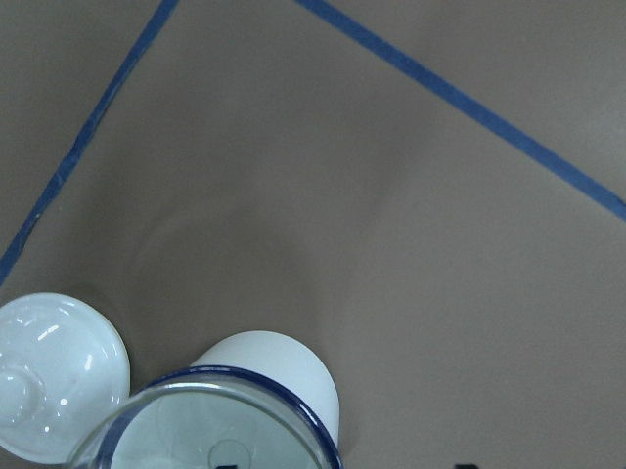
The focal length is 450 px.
Query: What's the depth of the white lid @ (54, 376) in this frame?
Result: About 274mm.
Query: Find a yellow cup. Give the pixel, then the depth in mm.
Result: I can't tell, because I don't see any yellow cup.
